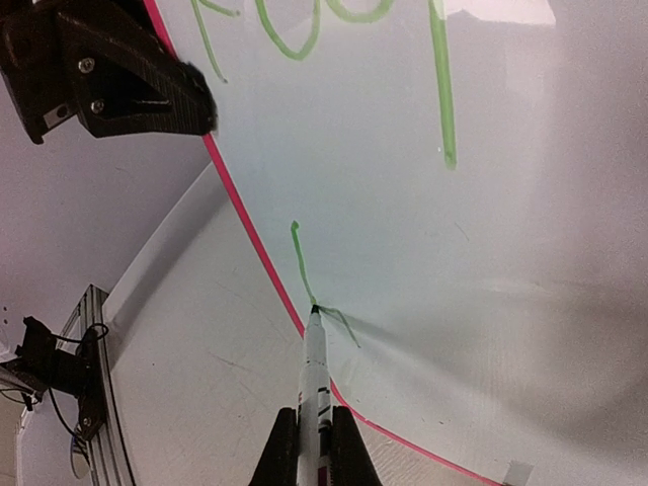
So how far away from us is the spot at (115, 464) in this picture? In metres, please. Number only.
0.326
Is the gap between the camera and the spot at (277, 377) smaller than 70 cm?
yes
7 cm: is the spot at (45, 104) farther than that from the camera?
yes
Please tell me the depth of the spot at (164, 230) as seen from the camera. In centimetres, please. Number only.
55.1
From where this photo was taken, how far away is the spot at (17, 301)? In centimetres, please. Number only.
49.1
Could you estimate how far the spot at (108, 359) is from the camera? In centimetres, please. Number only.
46.1
